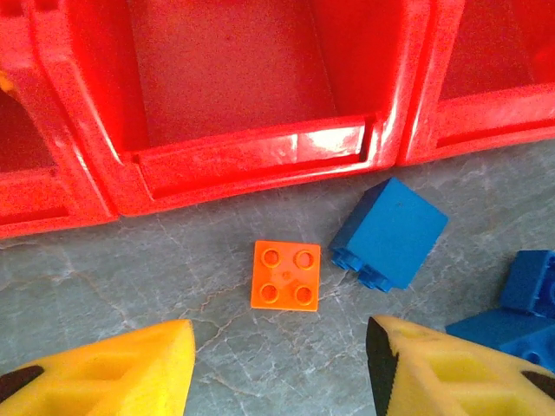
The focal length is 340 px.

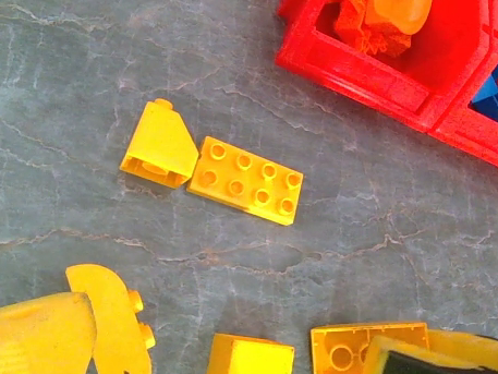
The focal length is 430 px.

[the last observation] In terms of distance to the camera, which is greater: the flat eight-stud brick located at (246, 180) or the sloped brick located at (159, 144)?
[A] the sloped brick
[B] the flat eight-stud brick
B
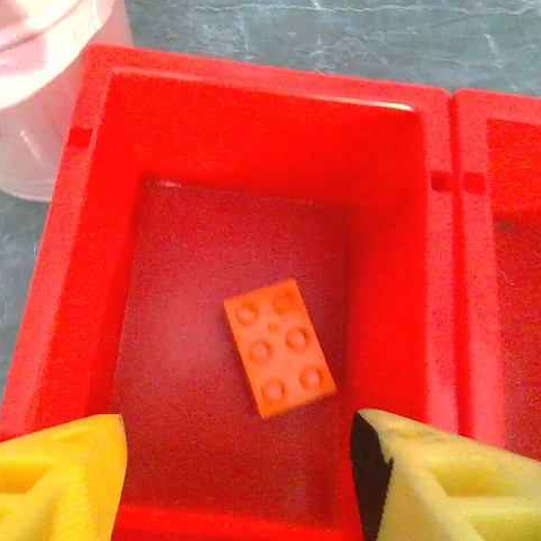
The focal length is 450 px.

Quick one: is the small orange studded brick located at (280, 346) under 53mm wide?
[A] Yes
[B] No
A
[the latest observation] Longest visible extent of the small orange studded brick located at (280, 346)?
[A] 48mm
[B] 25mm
A
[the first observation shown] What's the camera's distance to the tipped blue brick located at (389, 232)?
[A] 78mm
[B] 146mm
B
